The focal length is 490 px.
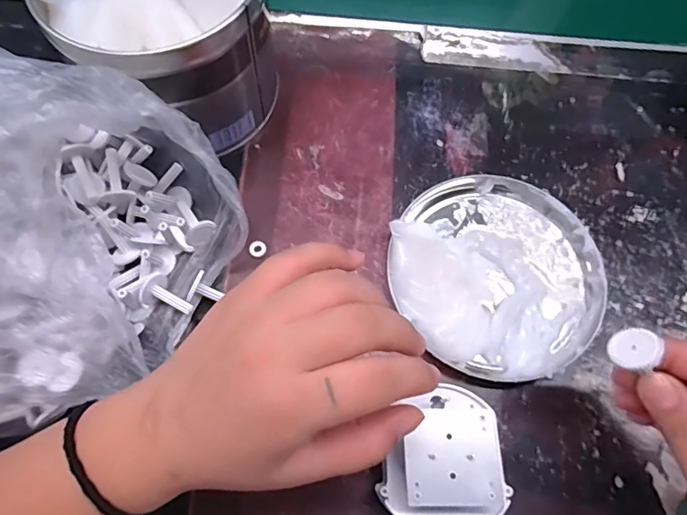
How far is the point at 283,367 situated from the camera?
0.566ft

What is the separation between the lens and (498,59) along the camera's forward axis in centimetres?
37.7

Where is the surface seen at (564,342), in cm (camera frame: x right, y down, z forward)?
(13.1, 5.0, 29.9)

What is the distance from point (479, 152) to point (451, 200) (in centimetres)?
4.6

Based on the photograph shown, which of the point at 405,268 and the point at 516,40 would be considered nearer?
the point at 405,268

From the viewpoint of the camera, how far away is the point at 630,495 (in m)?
0.271

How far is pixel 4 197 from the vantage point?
23.5cm

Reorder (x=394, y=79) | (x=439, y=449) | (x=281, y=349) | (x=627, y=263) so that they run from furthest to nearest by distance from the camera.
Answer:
1. (x=394, y=79)
2. (x=627, y=263)
3. (x=439, y=449)
4. (x=281, y=349)

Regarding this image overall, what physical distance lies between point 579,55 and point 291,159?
0.237 metres

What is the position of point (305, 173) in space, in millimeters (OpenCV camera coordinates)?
(-27, -57, 331)

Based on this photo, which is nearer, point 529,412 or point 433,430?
point 433,430

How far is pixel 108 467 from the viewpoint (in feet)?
0.627

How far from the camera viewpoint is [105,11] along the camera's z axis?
0.278 m

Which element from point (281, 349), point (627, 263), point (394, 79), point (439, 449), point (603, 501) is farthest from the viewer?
point (394, 79)

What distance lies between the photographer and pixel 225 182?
0.909 feet

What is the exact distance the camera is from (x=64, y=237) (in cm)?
26.4

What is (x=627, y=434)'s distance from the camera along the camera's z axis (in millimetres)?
282

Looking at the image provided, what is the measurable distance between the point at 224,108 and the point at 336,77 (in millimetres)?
95

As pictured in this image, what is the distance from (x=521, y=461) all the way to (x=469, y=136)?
0.211 metres

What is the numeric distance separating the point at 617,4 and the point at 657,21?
68 mm

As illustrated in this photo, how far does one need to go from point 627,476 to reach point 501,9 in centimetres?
87.3

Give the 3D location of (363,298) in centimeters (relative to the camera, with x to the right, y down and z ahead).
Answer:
(0.7, 1.6, 19.2)

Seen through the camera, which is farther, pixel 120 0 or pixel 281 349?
pixel 120 0
